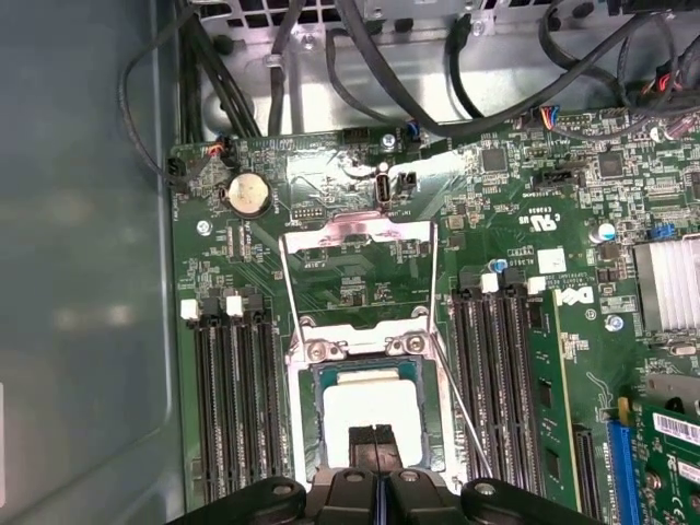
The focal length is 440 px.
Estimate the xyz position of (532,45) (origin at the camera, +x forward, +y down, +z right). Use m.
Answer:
(0.235, -0.121, 0.101)

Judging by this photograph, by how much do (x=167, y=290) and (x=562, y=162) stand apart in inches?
8.01

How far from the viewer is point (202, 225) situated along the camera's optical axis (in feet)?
0.700

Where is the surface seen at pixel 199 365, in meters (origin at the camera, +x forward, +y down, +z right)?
(0.203, 0.046, -0.069)

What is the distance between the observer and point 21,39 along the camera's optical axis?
126mm

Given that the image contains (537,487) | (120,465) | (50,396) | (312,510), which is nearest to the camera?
(312,510)

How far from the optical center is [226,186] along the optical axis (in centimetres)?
21.5

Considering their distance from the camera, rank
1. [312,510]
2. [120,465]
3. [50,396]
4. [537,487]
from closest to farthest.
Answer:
[312,510] → [50,396] → [120,465] → [537,487]

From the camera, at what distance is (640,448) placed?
0.186 meters

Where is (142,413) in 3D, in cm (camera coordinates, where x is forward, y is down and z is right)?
(17.6, 6.0, -8.4)

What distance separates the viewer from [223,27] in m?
0.227

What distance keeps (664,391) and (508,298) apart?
0.232 ft

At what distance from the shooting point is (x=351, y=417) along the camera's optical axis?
19.7 centimetres

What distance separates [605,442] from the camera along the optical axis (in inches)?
7.98

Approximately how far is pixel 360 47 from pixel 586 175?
0.133m

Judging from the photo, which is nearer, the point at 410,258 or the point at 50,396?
the point at 50,396

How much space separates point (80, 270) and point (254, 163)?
0.101 meters

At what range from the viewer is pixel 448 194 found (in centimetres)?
21.5

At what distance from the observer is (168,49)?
0.229 meters

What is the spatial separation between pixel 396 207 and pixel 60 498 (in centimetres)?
17.0

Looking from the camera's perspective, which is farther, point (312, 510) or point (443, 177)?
point (443, 177)

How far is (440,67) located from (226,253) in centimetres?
15.1

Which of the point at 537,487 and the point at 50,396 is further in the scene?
the point at 537,487
